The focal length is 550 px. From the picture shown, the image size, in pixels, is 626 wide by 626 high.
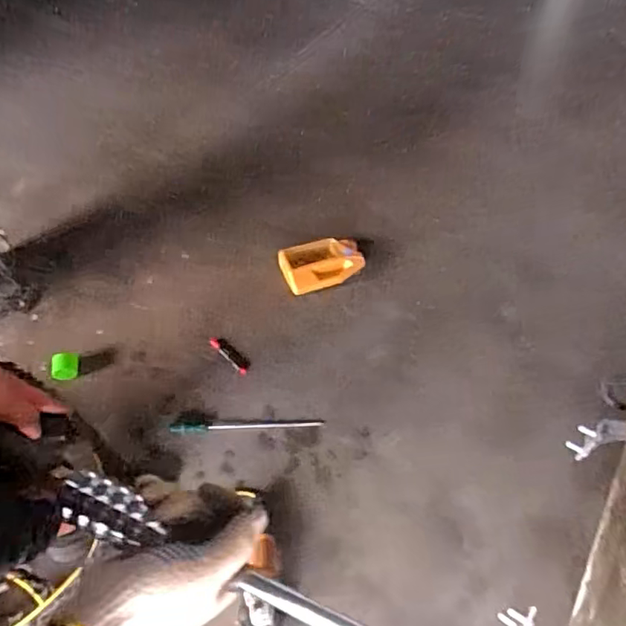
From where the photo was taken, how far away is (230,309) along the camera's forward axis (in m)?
1.67

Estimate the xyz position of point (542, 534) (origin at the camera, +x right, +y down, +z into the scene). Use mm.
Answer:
(521, 504, 1257)

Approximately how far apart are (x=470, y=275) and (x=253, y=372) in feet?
2.37

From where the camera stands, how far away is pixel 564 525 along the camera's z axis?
4.102ft

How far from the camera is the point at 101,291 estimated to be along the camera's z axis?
1695 mm

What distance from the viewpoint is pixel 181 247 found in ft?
5.75

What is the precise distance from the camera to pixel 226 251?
173.2cm

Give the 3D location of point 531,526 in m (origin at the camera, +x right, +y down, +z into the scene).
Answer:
(0.505, 0.492, 1.277)

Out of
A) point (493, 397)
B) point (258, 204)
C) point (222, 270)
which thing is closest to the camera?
point (493, 397)

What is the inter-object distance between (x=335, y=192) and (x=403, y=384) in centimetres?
69.1

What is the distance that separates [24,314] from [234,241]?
2.344ft

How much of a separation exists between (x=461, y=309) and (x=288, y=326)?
1.674ft

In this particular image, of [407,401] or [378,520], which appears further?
[407,401]

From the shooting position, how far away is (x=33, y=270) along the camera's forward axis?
1685 mm

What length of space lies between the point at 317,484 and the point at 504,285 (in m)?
0.81

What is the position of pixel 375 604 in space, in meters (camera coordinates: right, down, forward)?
(0.137, 0.644, 1.224)

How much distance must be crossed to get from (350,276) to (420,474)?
581 millimetres

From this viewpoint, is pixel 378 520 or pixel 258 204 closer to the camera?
pixel 378 520

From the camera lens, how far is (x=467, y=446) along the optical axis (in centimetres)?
145.8

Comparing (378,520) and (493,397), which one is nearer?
(378,520)

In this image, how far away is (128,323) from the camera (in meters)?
1.65

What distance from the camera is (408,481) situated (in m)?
1.39

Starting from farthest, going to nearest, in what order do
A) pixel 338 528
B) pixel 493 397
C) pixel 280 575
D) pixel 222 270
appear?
pixel 222 270 > pixel 493 397 > pixel 338 528 > pixel 280 575
